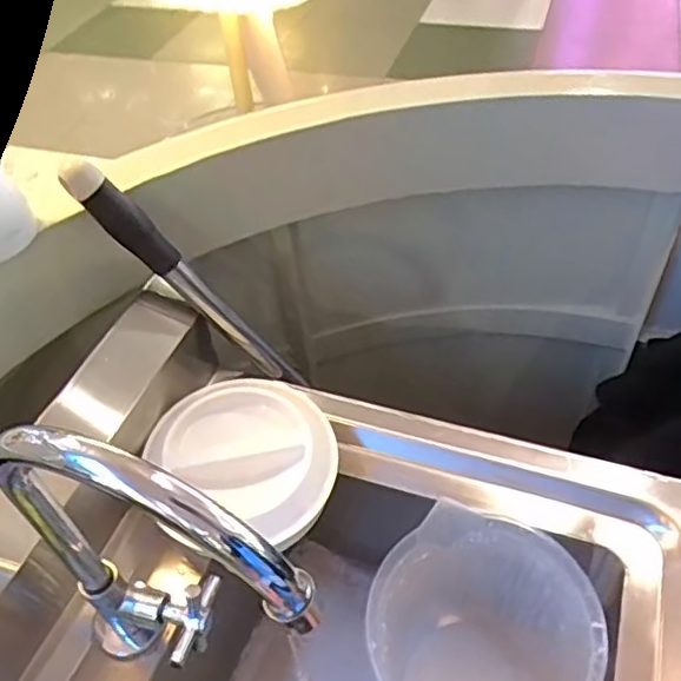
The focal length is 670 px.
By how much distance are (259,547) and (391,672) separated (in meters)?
0.404

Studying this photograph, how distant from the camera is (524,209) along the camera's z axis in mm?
714

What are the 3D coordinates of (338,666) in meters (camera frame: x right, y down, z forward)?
(-0.002, 0.330, 0.675)

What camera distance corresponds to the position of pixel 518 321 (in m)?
0.879

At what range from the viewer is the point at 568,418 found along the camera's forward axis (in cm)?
93.2

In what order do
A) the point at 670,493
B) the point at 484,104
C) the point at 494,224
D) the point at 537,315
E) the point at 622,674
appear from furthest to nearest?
the point at 537,315 > the point at 494,224 > the point at 484,104 > the point at 670,493 > the point at 622,674

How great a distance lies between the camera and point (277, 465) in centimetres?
53.9

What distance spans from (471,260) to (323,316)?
19.3 cm

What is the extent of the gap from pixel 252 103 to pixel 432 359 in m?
0.664

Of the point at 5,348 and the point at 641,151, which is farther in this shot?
the point at 641,151

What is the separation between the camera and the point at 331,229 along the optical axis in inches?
28.75

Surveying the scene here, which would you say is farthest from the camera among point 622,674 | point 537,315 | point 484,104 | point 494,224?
point 537,315

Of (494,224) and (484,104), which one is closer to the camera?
(484,104)

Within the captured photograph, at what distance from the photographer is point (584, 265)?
31.36 inches

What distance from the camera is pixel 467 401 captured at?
932 millimetres

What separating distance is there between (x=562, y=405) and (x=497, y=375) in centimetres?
10.2

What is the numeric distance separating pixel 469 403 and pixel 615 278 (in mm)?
256

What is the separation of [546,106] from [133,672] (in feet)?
1.899

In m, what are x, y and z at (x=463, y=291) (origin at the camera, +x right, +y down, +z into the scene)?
(0.156, -0.062, 0.844)

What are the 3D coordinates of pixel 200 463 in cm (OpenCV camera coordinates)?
(-11.1, 9.8, 53.0)

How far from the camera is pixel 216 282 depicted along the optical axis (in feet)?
2.293

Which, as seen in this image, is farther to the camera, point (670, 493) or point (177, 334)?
point (177, 334)

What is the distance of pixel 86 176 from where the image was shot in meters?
0.496
